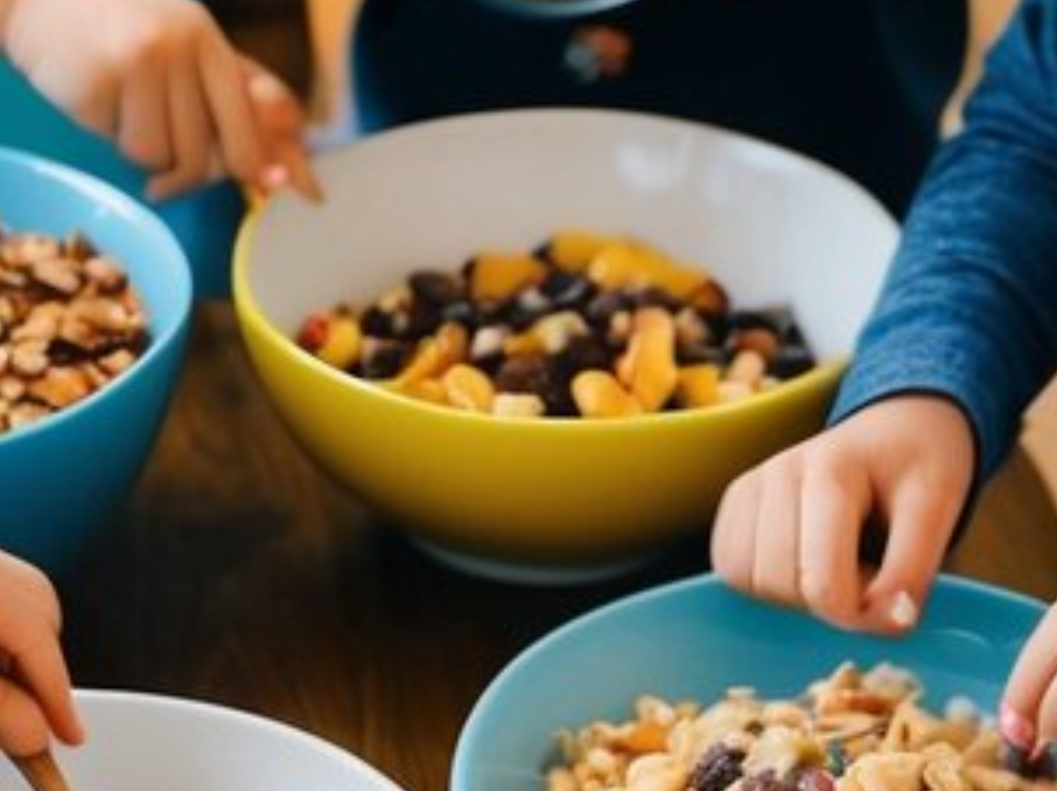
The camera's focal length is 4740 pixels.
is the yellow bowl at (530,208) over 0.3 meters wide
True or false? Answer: False
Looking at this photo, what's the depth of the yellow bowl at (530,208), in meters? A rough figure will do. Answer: 1.8 meters
